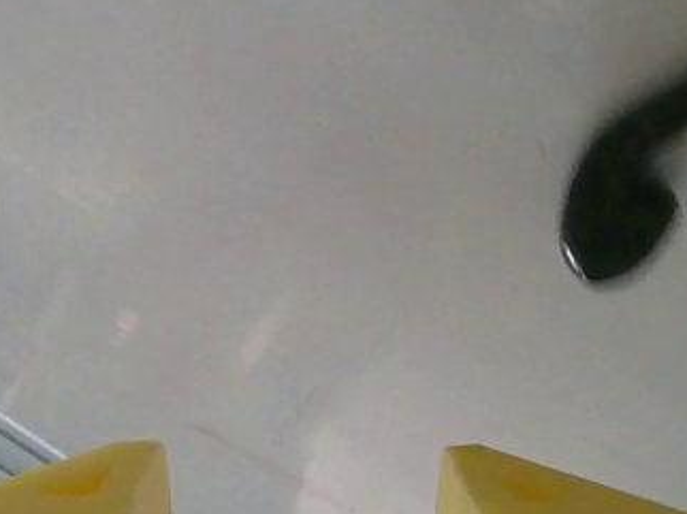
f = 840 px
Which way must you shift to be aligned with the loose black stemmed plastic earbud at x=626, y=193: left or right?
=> right
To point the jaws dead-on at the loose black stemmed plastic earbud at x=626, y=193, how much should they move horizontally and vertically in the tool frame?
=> right 1.6 inches, then up 0.9 inches
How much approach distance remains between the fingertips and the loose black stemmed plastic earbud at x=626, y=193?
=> 0.9 inches
